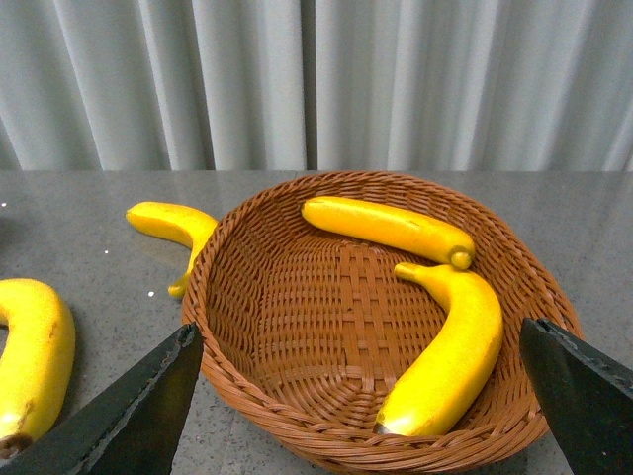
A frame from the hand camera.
<question>What is the range offset of point [77, 133] behind point [486, 52]? Report lengths in centimeters.</question>
<answer>11.1</answer>
<question>how far is point [67, 168] from point [259, 317] in real life
Report lengths in centimeters.</question>
<answer>56.8</answer>
<question>farther from camera: point [259, 317] or point [32, 118]?</question>
<answer>point [32, 118]</answer>
